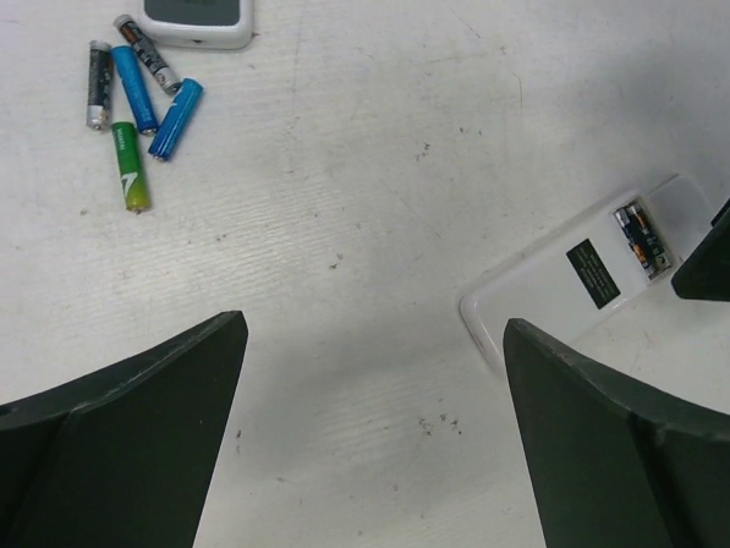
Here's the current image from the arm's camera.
What's the left-right separation from the fingertips to the small dark label? Roughly is fine.
Answer: 12 centimetres to the right
What's the left-right separation from the fingertips to the small cylindrical battery located at (126,26)? Roughly is fine.
Answer: 13 centimetres to the left
how far forward along the tool axis is the small cylindrical battery located at (126,26) relative to the finger tips
Roughly is fine.
Answer: 16 centimetres
Tell me how much farther the gripper must advance to line up with the small dark label. Roughly is fine.
Answer: 9 centimetres
